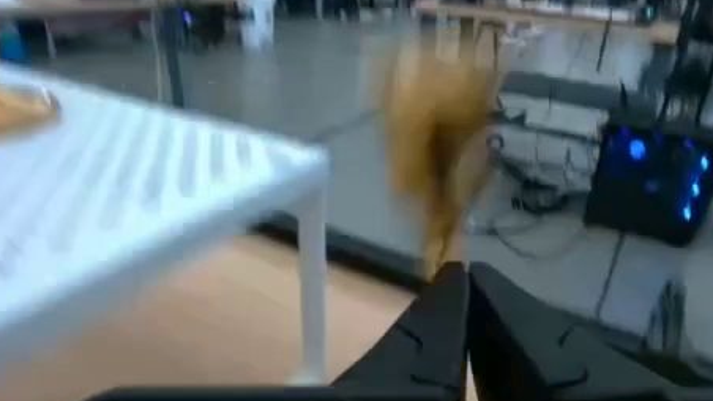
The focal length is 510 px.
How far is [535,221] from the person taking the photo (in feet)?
7.321

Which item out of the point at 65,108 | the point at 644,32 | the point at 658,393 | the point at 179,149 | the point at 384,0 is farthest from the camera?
the point at 384,0

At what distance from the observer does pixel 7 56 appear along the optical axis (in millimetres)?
3679

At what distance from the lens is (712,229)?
85.52 inches

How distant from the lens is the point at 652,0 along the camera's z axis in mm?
2347

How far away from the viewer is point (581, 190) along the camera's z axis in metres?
2.376

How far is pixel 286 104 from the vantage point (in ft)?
11.640

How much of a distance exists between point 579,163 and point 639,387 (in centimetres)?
277.9

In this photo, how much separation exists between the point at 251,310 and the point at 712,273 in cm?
213.1

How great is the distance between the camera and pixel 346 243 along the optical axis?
0.403m

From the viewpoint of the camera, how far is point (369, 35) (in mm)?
5143

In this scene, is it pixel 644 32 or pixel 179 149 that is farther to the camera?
pixel 644 32

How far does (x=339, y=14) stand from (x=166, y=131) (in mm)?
5355

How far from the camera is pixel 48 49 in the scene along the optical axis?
4.247 metres

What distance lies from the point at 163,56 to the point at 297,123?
2.743 feet

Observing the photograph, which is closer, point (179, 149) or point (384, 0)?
point (179, 149)

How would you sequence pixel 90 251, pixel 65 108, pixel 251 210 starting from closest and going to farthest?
1. pixel 90 251
2. pixel 251 210
3. pixel 65 108

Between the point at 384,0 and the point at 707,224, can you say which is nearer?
the point at 707,224

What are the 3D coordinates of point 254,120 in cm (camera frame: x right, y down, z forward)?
(-61.6, -49.2, 321.5)

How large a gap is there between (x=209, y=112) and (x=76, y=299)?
332.7 cm

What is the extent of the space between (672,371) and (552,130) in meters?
2.467

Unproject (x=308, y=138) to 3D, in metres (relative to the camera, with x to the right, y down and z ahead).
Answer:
(-0.273, -0.366, 3.027)

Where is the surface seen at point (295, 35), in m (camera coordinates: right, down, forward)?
(-0.613, -1.704, 5.328)
